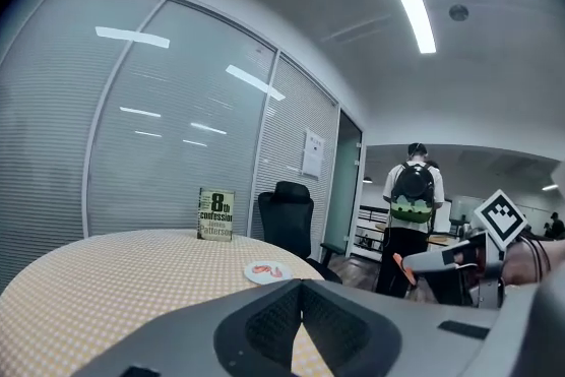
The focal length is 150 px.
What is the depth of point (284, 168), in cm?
135.9
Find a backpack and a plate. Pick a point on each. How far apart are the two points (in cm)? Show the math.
Backpack: pixel (412, 194), depth ≈ 101.4 cm
Plate: pixel (260, 271), depth ≈ 46.7 cm
Offset in the image plane ≈ 105.2 cm
Depth offset = 101.4 − 46.7 = 54.7 cm
Distance = √(offset in the image plane² + depth offset²) = √(105.2² + 54.7²) = 118.6 cm
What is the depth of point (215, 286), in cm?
36.0
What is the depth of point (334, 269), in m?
2.099
